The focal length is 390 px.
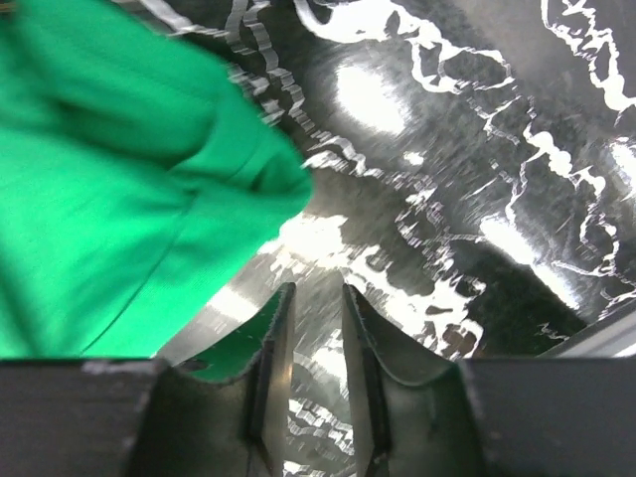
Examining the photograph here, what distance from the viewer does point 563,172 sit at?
0.604ft

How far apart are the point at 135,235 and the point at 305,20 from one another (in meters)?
0.116

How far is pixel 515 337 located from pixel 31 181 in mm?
272

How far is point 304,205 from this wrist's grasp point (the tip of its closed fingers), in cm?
4.9

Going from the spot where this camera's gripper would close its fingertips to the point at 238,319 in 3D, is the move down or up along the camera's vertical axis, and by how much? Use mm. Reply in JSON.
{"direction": "down", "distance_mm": 25}

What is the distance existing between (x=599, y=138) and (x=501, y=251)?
0.069 m

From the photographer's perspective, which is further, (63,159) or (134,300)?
(134,300)

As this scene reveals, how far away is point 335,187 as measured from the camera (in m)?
0.181

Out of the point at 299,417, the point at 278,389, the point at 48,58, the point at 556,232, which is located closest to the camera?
the point at 278,389

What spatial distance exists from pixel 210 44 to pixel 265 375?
0.124 metres

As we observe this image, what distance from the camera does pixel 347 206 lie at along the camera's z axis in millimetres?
187

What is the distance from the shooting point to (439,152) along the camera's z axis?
0.574 feet

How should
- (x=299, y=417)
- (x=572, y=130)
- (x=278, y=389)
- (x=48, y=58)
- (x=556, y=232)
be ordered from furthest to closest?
(x=299, y=417), (x=556, y=232), (x=572, y=130), (x=48, y=58), (x=278, y=389)

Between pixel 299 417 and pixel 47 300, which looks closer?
pixel 47 300

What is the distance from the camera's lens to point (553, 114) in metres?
0.168

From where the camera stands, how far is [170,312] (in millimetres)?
194

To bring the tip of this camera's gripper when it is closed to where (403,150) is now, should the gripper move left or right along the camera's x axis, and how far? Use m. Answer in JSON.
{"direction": "right", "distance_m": 0.038}

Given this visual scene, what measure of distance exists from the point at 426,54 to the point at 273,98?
0.063m

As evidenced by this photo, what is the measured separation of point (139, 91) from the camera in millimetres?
148

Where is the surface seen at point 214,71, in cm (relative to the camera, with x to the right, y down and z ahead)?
(-4.1, -6.6, 14.8)

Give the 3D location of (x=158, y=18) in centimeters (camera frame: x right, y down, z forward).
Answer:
(-5.9, -8.1, 13.9)

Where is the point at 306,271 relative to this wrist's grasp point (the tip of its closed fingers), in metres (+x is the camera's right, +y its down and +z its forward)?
(-0.006, -0.004, 0.057)

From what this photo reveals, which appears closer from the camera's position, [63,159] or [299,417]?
[63,159]

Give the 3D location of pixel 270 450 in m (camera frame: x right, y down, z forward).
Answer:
(-0.012, 0.047, 0.088)

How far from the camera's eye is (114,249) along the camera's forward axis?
0.177 m

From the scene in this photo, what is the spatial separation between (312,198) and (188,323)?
10.5cm

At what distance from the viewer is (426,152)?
0.573 ft
